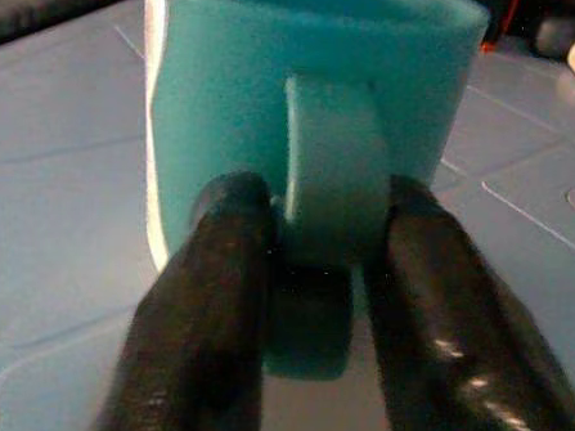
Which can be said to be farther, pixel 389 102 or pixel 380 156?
pixel 389 102

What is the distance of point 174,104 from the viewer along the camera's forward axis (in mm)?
110

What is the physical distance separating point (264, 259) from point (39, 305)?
0.103m

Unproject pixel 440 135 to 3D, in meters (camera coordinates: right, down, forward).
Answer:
(0.035, -0.018, 0.120)

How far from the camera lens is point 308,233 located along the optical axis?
0.259ft

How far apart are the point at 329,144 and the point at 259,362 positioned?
3.3 cm

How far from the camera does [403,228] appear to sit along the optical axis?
0.249ft

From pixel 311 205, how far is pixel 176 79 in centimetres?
4.7

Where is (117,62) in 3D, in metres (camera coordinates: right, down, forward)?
(-0.115, -0.104, 0.340)

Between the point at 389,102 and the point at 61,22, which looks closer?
the point at 389,102

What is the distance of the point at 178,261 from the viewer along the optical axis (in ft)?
0.236

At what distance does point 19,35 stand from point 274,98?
0.403 metres

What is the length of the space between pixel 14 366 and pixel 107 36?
1.040 feet

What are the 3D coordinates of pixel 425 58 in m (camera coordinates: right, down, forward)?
(0.026, -0.030, 0.098)

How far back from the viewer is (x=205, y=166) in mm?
111

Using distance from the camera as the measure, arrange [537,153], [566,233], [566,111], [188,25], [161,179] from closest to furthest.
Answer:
1. [188,25]
2. [161,179]
3. [566,233]
4. [537,153]
5. [566,111]

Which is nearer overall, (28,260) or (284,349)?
(284,349)

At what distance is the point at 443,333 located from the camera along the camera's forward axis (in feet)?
0.210

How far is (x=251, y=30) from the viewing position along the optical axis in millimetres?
91

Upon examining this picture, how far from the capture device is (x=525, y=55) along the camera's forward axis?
50.2cm

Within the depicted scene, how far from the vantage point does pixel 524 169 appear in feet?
0.936

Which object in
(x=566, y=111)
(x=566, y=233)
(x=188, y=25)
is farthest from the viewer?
(x=566, y=111)

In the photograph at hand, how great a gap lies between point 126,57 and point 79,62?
3.4 cm
